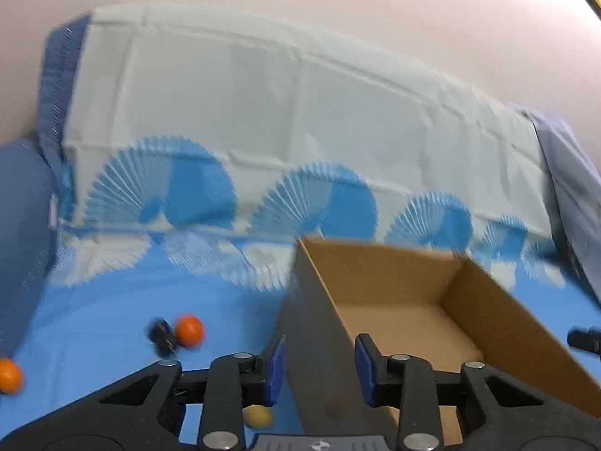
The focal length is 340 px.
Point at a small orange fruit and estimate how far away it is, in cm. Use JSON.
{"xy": [188, 328], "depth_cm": 37.3}
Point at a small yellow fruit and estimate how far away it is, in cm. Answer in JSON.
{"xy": [257, 417], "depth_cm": 31.0}
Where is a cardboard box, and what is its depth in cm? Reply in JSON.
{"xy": [430, 305], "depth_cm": 54.9}
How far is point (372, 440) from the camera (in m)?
0.061
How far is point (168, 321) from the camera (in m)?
0.404
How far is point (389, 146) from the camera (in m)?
0.675
